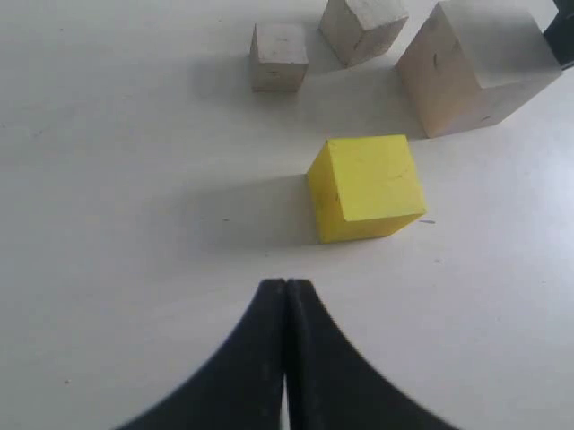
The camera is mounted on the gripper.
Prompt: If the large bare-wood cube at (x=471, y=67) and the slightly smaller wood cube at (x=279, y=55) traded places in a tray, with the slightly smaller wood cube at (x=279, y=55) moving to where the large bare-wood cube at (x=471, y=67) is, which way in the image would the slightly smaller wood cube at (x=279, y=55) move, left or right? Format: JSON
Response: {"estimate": "right"}

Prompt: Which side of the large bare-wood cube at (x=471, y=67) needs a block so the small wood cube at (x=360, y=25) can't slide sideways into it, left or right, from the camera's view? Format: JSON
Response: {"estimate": "left"}

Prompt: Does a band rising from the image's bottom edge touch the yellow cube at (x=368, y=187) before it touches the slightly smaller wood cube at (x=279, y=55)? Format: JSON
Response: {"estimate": "yes"}

